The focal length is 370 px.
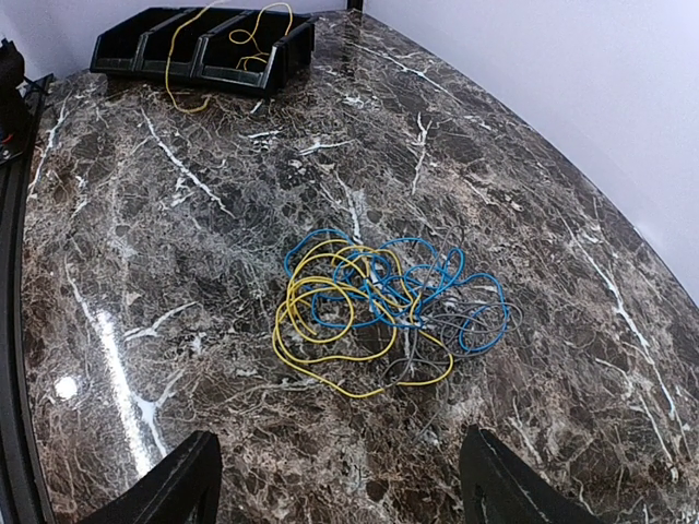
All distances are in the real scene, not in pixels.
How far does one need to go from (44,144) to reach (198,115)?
0.25 meters

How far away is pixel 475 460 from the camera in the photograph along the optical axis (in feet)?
0.28

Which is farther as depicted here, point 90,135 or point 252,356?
point 90,135

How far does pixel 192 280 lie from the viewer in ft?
1.02

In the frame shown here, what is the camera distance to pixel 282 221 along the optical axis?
1.168 feet

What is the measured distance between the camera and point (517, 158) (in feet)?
1.47

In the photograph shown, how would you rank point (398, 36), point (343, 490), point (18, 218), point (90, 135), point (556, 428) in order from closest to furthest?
point (343, 490) → point (556, 428) → point (18, 218) → point (90, 135) → point (398, 36)

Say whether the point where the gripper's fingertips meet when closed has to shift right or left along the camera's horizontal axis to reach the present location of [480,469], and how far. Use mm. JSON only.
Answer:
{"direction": "right", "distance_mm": 35}

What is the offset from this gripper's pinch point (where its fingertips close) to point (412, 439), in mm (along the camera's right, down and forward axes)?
(53, 77, 156)

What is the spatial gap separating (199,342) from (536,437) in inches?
11.14

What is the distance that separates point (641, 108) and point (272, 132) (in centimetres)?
49.1

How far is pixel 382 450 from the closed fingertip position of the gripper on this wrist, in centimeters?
17.4

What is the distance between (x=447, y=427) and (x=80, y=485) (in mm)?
285

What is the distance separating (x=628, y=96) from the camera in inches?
14.32

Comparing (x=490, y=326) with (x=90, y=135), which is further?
(x=90, y=135)

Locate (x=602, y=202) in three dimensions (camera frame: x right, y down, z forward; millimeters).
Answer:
(361, -83, 422)

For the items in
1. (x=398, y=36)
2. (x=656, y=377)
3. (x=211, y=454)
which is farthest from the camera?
(x=398, y=36)

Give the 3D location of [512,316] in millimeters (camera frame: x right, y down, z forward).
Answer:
(158, 48, 314)

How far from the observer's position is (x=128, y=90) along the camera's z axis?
0.49 meters

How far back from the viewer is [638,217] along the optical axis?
0.42 metres

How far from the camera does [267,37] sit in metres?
0.54

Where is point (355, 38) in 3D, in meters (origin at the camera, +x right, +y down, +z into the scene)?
(0.031, -0.432, 0.633)

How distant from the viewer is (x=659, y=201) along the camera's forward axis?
0.38 metres

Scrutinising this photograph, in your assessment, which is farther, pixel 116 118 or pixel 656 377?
pixel 116 118

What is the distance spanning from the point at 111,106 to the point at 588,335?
0.69 metres

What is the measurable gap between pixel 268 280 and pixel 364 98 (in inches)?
12.61

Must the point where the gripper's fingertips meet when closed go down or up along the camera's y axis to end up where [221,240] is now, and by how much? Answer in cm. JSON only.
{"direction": "up", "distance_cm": 7.3}
